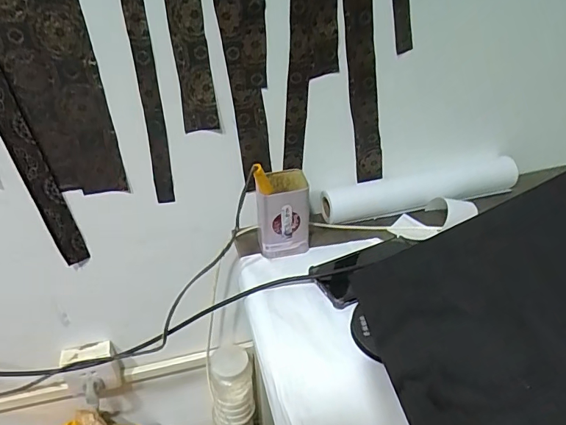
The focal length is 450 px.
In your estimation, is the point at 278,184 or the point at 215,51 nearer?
the point at 215,51

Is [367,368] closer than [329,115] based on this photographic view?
Yes

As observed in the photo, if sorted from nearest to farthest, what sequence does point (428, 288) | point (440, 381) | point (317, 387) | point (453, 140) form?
point (440, 381) < point (428, 288) < point (317, 387) < point (453, 140)

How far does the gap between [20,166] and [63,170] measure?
53 mm

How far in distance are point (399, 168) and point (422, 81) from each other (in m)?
0.145

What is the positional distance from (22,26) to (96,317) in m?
0.478

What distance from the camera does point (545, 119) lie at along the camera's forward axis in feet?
2.382

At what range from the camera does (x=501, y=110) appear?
72.7 centimetres

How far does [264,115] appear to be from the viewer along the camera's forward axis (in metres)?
0.651

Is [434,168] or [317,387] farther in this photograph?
[434,168]

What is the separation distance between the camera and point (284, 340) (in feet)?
1.820

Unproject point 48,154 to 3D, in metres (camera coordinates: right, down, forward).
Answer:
(-0.320, -0.080, 0.613)

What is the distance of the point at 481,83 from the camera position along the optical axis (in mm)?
709

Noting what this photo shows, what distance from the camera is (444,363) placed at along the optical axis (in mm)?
198

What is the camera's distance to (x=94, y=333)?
0.806 meters

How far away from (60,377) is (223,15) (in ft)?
2.299

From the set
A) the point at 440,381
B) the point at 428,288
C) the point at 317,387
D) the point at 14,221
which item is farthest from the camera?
the point at 14,221

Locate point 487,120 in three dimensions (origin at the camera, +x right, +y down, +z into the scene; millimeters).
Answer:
(336, -150, 737)

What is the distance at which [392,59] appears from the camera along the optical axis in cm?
66.2

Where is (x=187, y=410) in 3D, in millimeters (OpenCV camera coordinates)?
(-220, 458, 1038)

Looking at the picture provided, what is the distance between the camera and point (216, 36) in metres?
0.593

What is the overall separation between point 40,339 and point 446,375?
786mm

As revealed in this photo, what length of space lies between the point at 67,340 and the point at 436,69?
2.531ft
